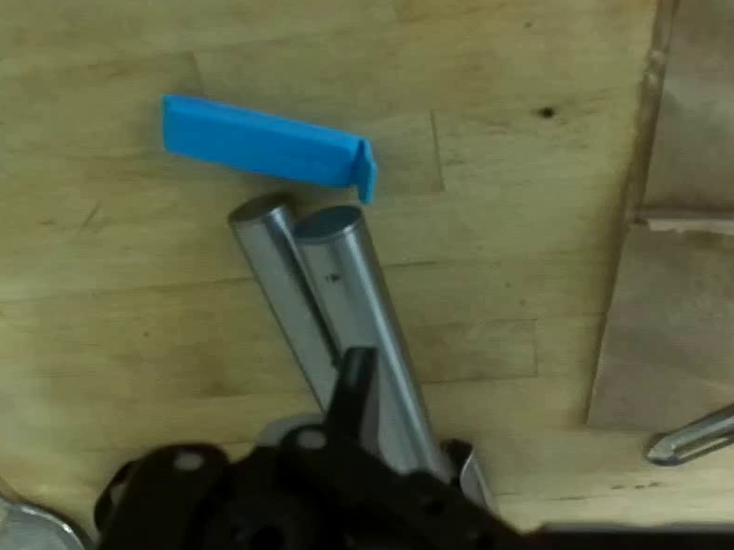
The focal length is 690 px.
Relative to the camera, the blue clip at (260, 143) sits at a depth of 189 mm.
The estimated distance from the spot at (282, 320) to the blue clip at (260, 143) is 53 mm.
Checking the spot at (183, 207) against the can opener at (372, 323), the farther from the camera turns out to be the spot at (183, 207).
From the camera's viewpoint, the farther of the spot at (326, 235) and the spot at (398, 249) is the spot at (398, 249).
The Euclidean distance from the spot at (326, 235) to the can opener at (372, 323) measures 29 mm.
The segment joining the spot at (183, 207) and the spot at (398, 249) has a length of 66 mm.
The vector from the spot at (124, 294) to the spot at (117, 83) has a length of 71 mm.
